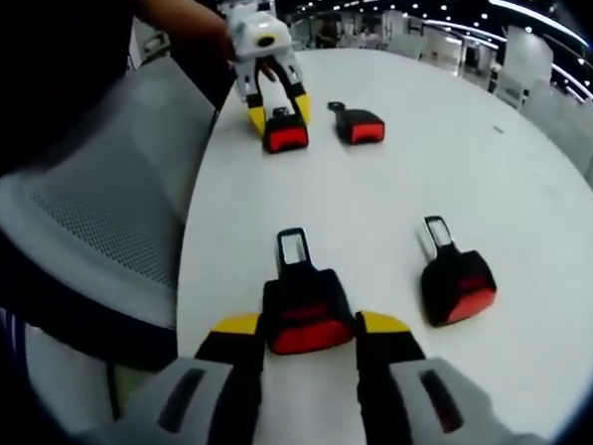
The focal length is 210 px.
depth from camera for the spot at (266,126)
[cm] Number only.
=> 24.5
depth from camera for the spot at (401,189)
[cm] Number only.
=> 19.1
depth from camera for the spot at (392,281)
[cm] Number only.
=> 13.6
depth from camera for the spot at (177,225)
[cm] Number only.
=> 21.3
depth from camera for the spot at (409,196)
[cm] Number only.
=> 18.5
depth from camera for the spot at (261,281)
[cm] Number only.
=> 14.9
